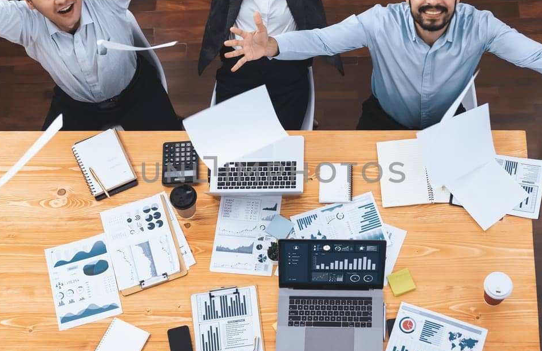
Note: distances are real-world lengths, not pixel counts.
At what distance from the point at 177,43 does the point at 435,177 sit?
1768mm

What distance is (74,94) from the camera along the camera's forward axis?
2707 mm

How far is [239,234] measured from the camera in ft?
7.15

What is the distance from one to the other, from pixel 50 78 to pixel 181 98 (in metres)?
0.67

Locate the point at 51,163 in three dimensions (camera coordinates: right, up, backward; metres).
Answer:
(-0.71, 0.04, -2.31)

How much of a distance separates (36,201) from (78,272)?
0.28 metres

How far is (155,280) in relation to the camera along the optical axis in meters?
2.13

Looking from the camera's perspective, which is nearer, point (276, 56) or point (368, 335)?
point (368, 335)

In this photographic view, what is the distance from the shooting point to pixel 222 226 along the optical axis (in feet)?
7.20

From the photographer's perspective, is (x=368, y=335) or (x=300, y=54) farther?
(x=300, y=54)

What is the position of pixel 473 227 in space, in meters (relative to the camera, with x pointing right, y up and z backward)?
(0.60, -0.16, -2.15)

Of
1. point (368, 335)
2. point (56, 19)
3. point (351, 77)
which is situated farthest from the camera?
point (351, 77)

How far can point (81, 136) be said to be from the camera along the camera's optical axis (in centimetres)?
235

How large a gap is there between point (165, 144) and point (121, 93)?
1.73 feet

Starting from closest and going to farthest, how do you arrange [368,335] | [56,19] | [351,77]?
[368,335], [56,19], [351,77]

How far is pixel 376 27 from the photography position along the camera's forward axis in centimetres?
245

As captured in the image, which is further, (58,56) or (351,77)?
(351,77)

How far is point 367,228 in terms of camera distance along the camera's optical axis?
2.17 metres

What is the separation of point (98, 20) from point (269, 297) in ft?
3.75

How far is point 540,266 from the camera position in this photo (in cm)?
295

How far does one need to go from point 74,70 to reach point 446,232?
4.62 feet

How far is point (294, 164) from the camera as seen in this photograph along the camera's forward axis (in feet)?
7.34

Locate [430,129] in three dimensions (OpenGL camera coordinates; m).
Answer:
(0.48, 0.14, -2.16)
